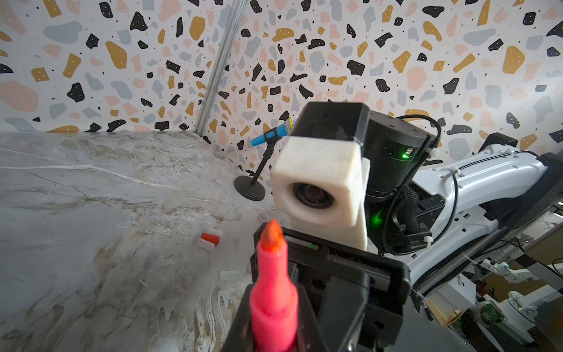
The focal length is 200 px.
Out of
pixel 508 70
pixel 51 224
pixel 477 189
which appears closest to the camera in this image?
pixel 477 189

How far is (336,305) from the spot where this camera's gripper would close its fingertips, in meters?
0.032

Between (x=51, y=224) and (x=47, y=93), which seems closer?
(x=51, y=224)

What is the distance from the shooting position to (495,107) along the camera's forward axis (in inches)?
20.10

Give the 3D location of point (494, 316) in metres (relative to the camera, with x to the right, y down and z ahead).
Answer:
(0.740, 0.426, 0.674)

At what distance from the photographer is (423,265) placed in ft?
1.242

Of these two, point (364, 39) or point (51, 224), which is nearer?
point (51, 224)

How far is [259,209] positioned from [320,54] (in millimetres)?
506

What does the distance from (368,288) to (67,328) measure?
0.342 metres

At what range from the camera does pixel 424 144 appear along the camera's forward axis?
16.1cm

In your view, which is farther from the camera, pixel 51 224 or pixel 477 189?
pixel 51 224

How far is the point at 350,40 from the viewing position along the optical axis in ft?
1.973

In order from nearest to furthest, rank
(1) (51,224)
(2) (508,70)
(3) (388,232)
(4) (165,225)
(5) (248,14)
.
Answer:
(3) (388,232), (1) (51,224), (4) (165,225), (2) (508,70), (5) (248,14)

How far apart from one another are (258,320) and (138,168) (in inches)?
22.16

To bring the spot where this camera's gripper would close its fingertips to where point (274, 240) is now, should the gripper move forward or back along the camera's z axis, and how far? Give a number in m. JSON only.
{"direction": "back", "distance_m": 0.041}

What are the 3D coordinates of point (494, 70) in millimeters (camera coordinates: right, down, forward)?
(546, -265, 499)

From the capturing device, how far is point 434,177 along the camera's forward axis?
0.253 m

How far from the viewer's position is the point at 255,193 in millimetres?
662

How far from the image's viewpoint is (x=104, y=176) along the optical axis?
1.398 ft

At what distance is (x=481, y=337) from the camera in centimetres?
61.4

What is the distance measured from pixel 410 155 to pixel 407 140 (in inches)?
0.53

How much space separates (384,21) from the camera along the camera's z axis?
1.848 feet

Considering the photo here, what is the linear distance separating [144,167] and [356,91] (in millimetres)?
648

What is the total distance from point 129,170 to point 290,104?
1.709ft

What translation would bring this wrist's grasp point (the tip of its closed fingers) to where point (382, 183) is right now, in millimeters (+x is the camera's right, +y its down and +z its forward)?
(87, -50, 71)

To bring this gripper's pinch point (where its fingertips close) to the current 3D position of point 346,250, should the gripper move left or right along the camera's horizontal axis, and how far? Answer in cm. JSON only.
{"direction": "right", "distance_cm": 4.3}

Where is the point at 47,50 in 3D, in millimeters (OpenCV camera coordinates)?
(-460, -248, 394)
